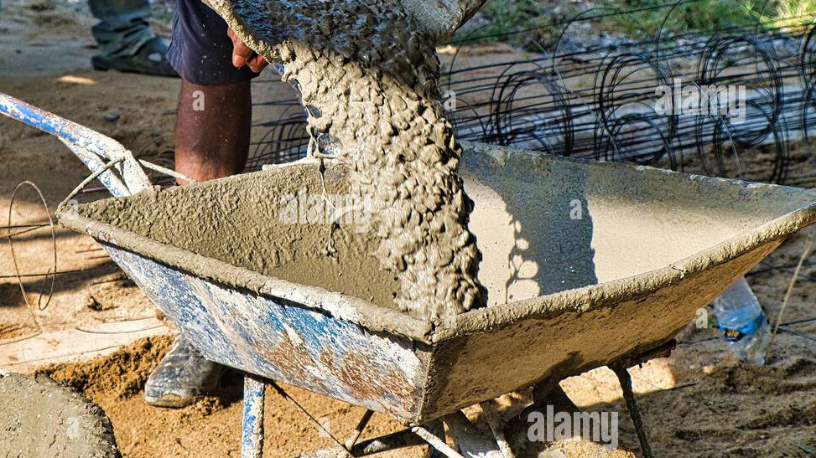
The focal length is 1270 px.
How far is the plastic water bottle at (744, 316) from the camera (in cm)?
354.1
